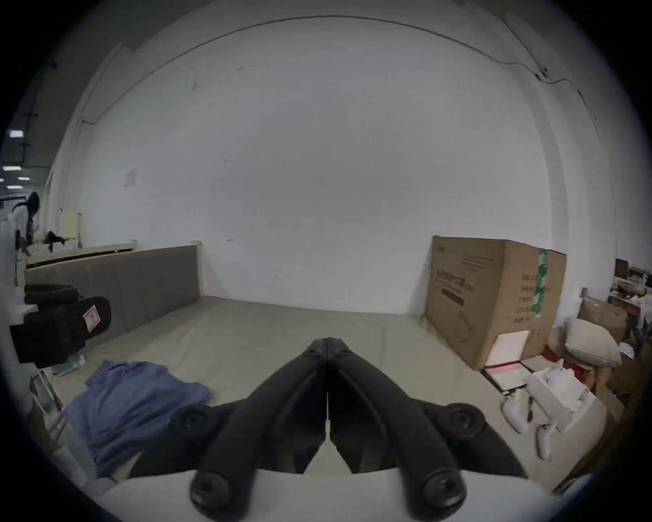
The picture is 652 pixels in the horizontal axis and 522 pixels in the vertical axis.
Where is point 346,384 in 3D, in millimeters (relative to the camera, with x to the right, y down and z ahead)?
(9, 52, 72)

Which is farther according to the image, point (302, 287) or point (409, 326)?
point (302, 287)

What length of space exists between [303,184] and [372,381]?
3.642 feet

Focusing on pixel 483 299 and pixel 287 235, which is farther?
pixel 287 235

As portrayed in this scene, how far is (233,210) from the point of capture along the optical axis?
110.3cm

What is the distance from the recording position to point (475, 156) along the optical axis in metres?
0.919

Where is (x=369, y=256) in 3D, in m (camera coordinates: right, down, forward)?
(0.249, -0.026, 1.081)

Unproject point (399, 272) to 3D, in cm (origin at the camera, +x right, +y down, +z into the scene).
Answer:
(42.9, 6.4, 108.0)

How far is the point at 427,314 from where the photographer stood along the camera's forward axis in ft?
3.405

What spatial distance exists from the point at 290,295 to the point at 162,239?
3.792 ft

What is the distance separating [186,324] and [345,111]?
1.478 meters

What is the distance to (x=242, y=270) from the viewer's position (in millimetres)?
1151

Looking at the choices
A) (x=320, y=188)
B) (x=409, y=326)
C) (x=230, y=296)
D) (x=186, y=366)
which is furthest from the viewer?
(x=230, y=296)

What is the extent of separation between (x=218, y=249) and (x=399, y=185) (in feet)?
3.934

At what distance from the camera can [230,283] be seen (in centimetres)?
116.9

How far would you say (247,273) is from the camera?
1151 millimetres

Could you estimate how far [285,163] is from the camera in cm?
104.0

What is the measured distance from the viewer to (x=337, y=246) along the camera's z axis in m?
1.087

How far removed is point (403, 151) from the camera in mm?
971

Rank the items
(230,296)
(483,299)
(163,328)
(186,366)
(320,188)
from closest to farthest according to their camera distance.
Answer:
(186,366), (483,299), (163,328), (320,188), (230,296)

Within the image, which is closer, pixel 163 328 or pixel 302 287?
pixel 163 328

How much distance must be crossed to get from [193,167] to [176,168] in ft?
0.638

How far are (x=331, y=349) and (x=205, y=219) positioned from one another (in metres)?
1.358
